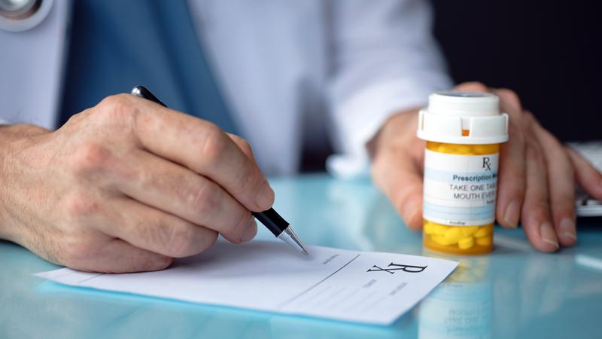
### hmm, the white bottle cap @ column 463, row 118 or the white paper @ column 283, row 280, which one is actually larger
white paper

